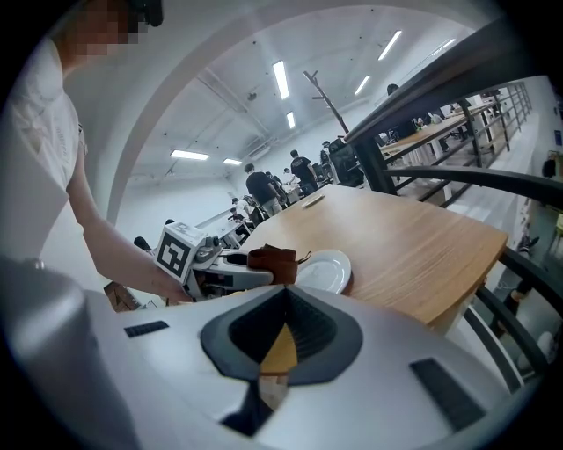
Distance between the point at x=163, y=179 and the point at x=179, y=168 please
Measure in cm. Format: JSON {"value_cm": 55}
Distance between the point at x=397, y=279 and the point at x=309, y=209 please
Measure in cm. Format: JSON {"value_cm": 62}
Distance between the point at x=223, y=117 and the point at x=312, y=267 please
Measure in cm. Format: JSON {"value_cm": 358}
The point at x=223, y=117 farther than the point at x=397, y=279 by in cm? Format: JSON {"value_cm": 225}
